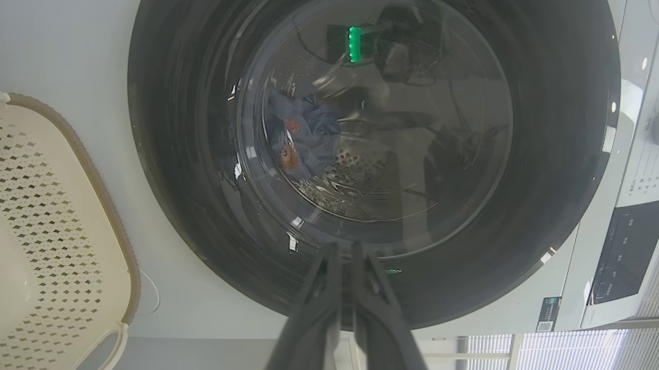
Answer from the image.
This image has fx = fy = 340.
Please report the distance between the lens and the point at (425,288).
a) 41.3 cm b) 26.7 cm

a) 41.3 cm

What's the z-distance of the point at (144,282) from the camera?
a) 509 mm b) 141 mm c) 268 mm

a) 509 mm

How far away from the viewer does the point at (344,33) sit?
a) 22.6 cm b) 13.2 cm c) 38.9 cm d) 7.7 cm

c) 38.9 cm

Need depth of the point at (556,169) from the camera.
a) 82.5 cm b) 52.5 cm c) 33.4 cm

c) 33.4 cm

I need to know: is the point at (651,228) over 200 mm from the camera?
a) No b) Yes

b) Yes

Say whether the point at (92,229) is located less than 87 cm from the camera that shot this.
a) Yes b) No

a) Yes

